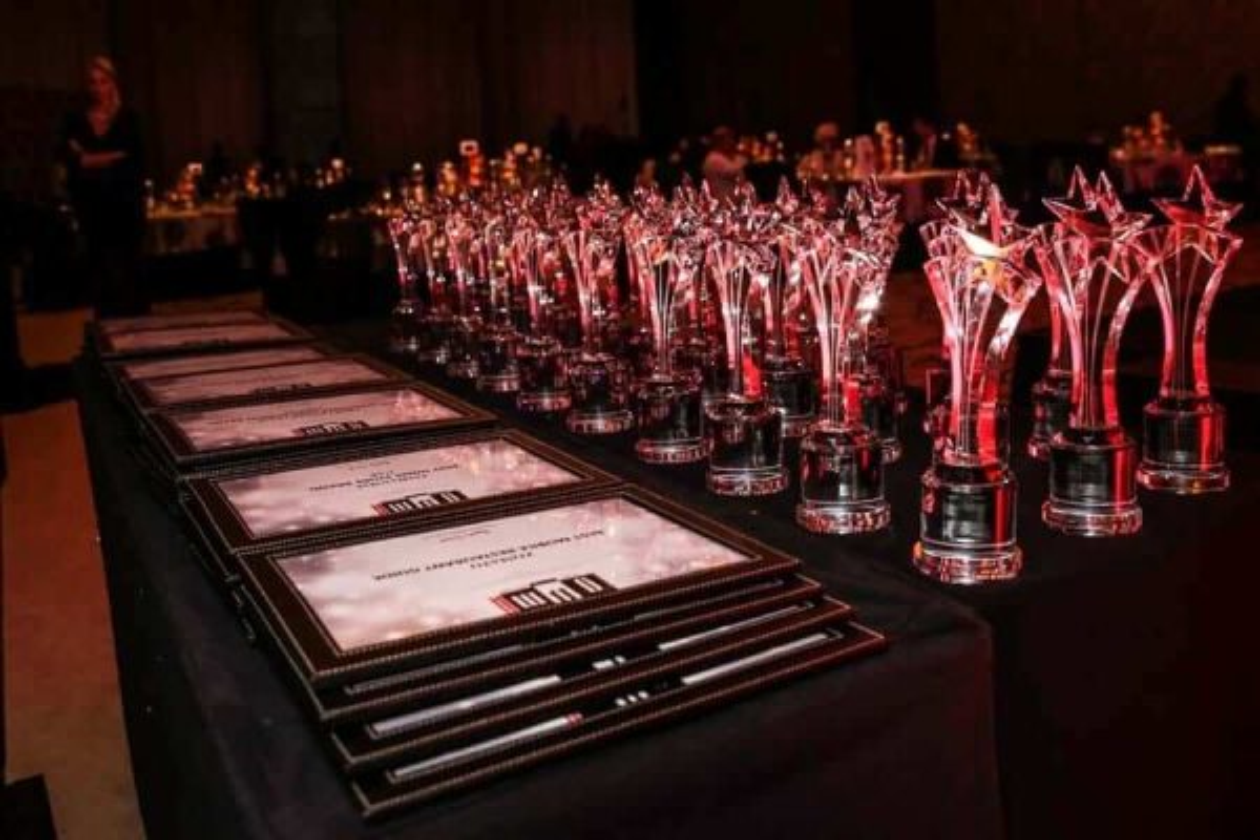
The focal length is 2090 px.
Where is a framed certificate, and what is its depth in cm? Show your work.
Pixel: (536, 654)
Edges: (305, 696), (822, 595)
Size in the image = sqrt((822 - 305)**2 + (696 - 595)**2) = 527 px
Physical size ~ 31.2 cm
Distance from the camera = focal length * physical size / size in the image = 2090 * 31.2 / 527 = 123.7 cm
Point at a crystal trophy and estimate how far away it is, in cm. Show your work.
Pixel: (973, 406)
Edges: (964, 582), (990, 187)
Size in the image = sqrt((990 - 964)**2 + (582 - 187)**2) = 396 px
Physical size ~ 27.7 cm
Distance from the camera = focal length * physical size / size in the image = 2090 * 27.7 / 396 = 146.2 cm
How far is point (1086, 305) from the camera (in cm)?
158.5
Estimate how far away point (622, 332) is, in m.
2.03
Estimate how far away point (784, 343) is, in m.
1.87
